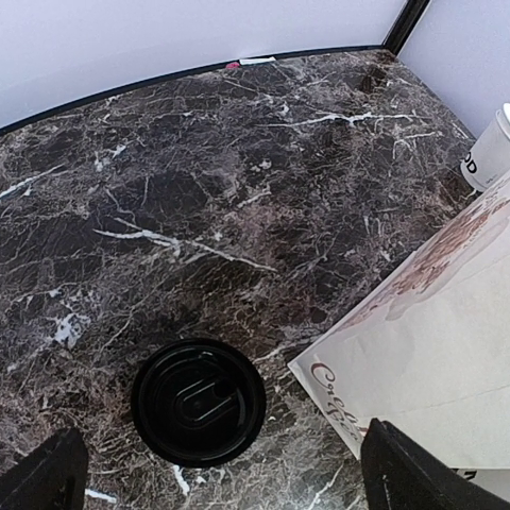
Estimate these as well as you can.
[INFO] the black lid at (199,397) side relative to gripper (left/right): left
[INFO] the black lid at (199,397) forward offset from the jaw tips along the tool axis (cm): 11.9
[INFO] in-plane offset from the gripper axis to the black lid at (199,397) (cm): left by 1.6 and down by 10.2
